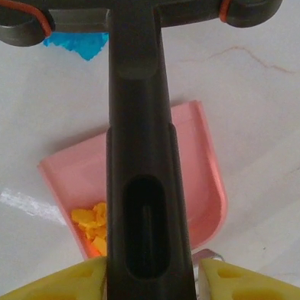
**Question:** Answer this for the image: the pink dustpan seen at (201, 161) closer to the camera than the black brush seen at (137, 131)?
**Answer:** no

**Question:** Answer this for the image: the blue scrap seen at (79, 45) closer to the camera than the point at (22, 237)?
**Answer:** yes

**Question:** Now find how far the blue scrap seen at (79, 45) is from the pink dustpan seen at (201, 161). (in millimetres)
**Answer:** 154 mm

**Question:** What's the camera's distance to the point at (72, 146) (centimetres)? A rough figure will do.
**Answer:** 26 cm

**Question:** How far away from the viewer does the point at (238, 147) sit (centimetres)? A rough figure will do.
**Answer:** 30 cm

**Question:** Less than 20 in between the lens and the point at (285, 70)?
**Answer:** yes

